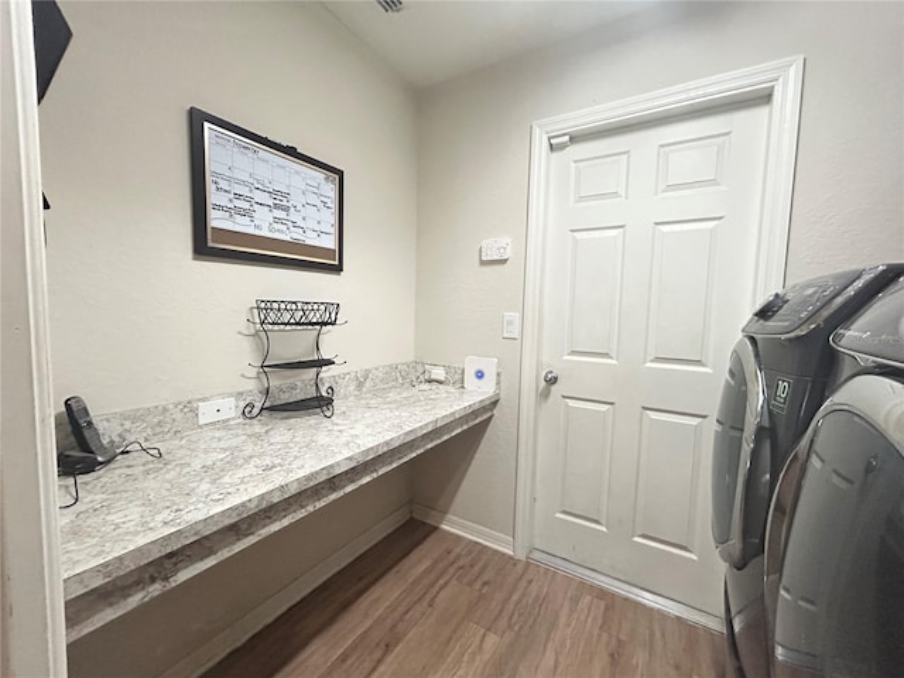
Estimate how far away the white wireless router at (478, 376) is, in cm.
197.4
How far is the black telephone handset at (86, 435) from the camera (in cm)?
94.2
